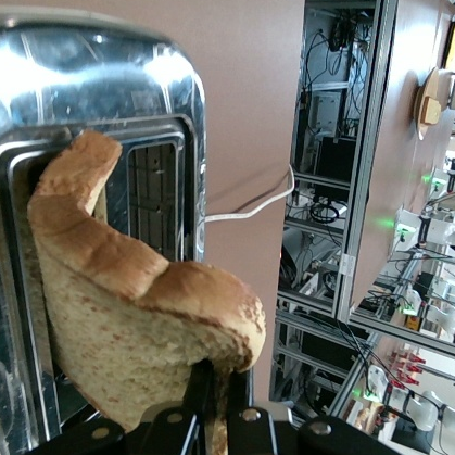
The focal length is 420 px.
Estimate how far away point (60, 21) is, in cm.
15.6
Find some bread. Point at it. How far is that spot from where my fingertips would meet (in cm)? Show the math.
Where the fingertips would meet: pixel (222, 381), depth ≈ 16.4 cm
Bread: pixel (137, 316), depth ≈ 14.2 cm
Ahead = object depth - fingertip depth = 14.2 - 16.4 = -2.2 cm
Right of the fingertips ≈ -2.7 cm
Down from the fingertips ≈ -3.0 cm
Total distance = √(ahead² + right² + down²) = √((-2.2)² + (-2.7)² + (-3.0)²) = 4.6 cm
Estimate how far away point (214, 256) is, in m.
0.64
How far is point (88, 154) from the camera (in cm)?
16.5
